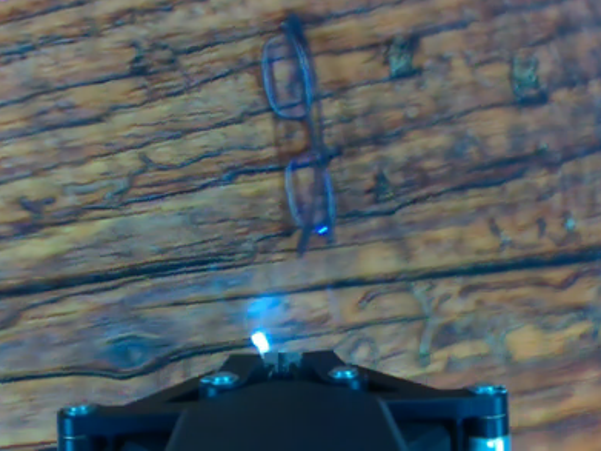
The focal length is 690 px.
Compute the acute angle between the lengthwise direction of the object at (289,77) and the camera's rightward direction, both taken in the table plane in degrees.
79°
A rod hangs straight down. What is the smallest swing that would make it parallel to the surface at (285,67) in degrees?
89°
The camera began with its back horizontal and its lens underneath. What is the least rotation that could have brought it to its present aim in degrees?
8°
